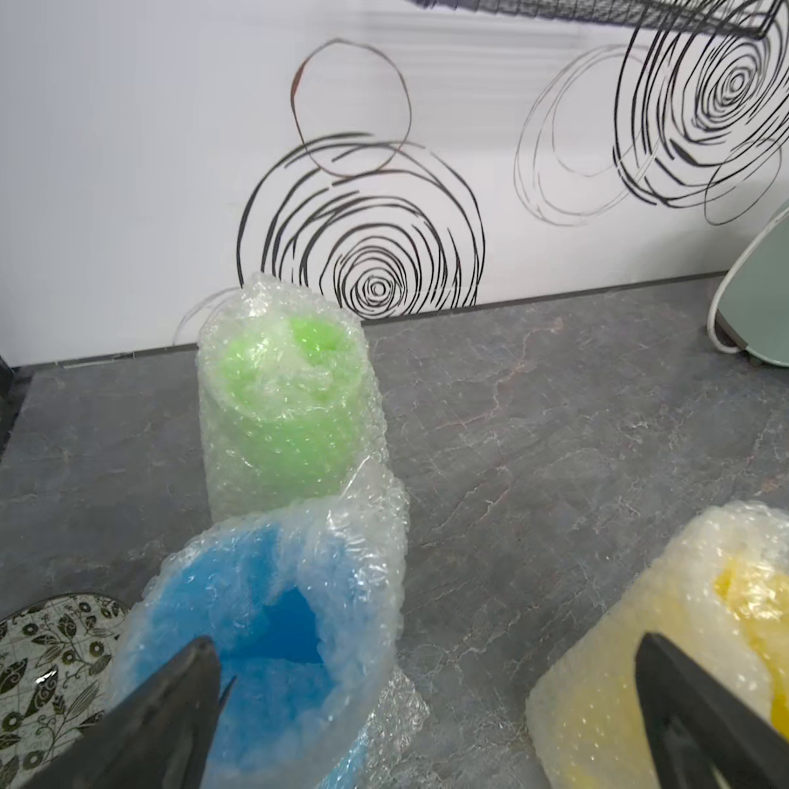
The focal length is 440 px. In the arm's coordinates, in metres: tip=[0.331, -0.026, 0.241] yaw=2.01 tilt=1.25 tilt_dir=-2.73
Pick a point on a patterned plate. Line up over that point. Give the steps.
Patterned plate: at (4, 682)
Going straight down, the gripper lands at: (394, 784)
Gap right in the image ≈ -0.226 m
Gap up in the image ≈ 0.038 m
Image right, in the arm's axes = (cos(yaw), sin(yaw)) = (cos(2.01), sin(2.01)) = (-0.425, 0.905)
Image up, in the arm's axes = (-sin(yaw), cos(yaw)) = (-0.905, -0.425)
Move = gap right · image right + gap up · image up = -0.226 · (-0.425, 0.905) + 0.038 · (-0.905, -0.425) = (0.062, -0.221) m
New position = tip + move = (0.331, -0.026) + (0.062, -0.221) = (0.393, -0.247) m
Length of the move = √(0.062² + (-0.221)²) = 0.230 m
Lined up before moving (within 0.02 m)? 0.230 ≥ 0.02, so no
